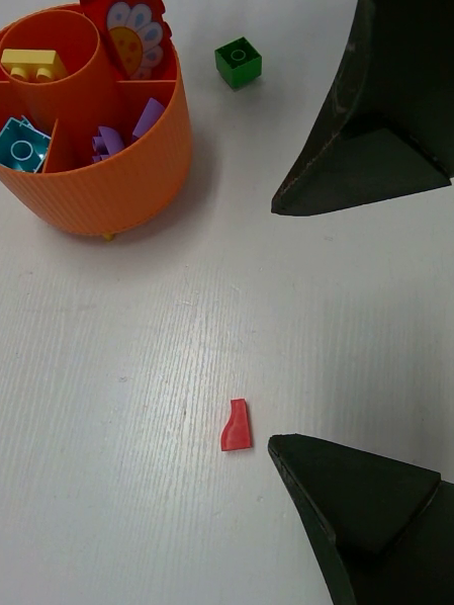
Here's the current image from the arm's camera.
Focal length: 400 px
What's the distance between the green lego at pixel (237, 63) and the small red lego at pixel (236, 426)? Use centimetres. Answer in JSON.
{"answer_cm": 31.8}
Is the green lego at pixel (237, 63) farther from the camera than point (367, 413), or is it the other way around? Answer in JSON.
{"answer": "green lego at pixel (237, 63)"}
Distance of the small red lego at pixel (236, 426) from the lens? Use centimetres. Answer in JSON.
{"answer_cm": 26.0}
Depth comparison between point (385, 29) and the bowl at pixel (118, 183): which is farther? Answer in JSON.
{"answer": "bowl at pixel (118, 183)"}
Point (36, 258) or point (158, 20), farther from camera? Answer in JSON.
{"answer": "point (36, 258)"}
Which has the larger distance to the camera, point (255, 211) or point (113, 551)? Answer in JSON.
{"answer": "point (255, 211)"}
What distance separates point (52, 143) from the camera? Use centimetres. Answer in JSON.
{"answer_cm": 24.3}
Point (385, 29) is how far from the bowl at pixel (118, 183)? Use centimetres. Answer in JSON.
{"answer_cm": 22.4}
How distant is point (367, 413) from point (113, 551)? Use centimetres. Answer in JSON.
{"answer_cm": 18.9}
